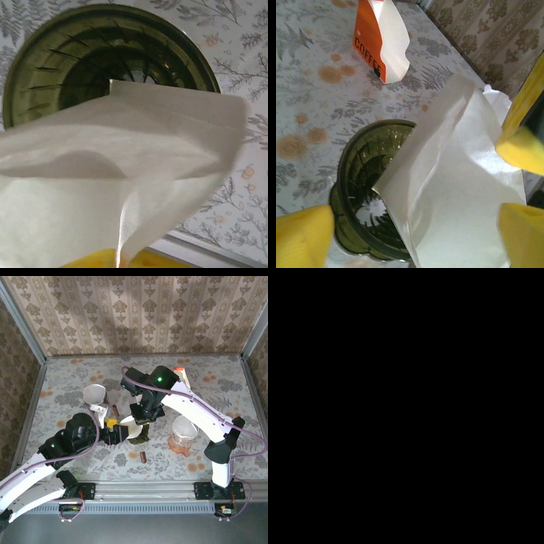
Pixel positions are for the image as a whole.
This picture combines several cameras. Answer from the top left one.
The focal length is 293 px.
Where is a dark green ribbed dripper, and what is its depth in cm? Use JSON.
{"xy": [109, 54], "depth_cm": 15.0}
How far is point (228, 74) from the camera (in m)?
0.29
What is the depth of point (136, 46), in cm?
13.9
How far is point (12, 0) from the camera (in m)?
0.30
